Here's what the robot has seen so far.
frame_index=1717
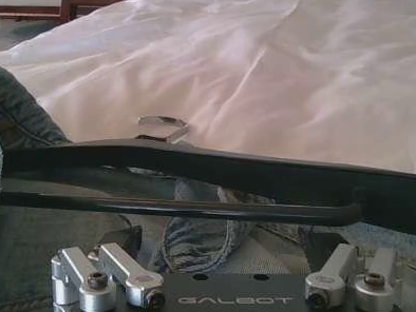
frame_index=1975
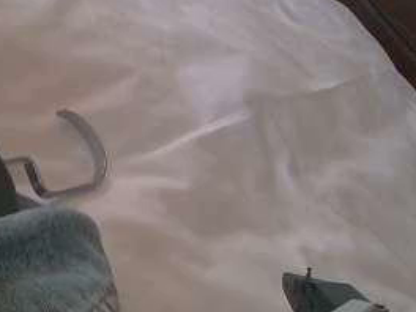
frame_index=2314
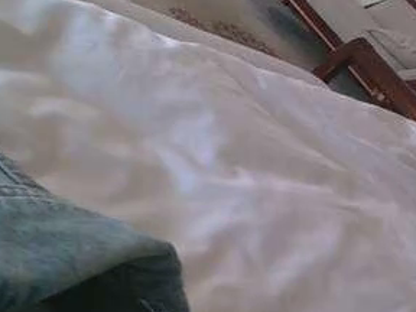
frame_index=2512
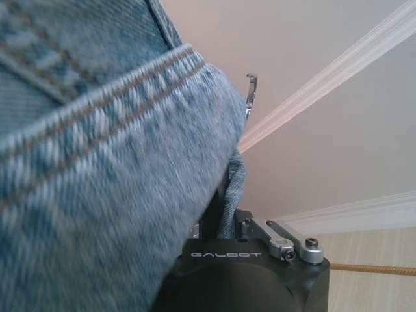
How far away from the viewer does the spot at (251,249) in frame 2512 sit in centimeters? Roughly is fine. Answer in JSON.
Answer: {"result_cm": 12}
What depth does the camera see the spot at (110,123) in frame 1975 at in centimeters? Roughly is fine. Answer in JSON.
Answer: {"result_cm": 41}
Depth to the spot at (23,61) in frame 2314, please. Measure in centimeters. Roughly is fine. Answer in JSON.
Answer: {"result_cm": 43}
